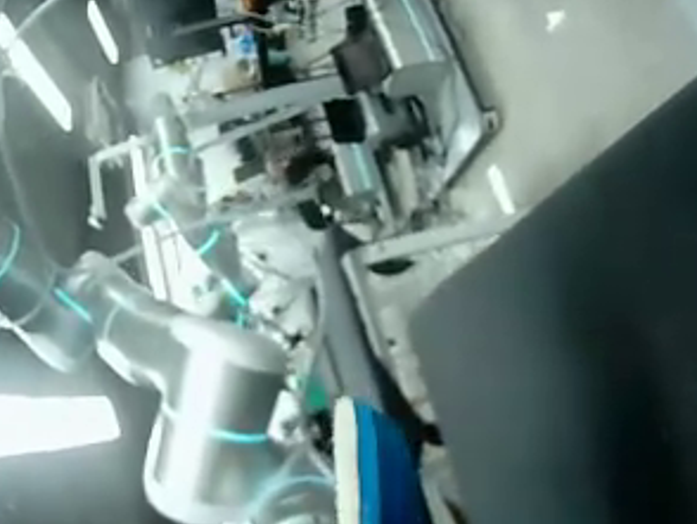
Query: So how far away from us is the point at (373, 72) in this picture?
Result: The point at (373, 72) sits about 1.83 m away.
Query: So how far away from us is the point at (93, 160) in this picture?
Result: The point at (93, 160) sits about 1.96 m away.
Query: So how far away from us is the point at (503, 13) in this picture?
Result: The point at (503, 13) sits about 1.50 m away.
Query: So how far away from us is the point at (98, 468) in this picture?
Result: The point at (98, 468) sits about 3.43 m away.
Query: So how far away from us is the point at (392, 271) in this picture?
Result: The point at (392, 271) sits about 1.38 m away.
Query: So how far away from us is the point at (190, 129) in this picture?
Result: The point at (190, 129) sits about 1.97 m away.
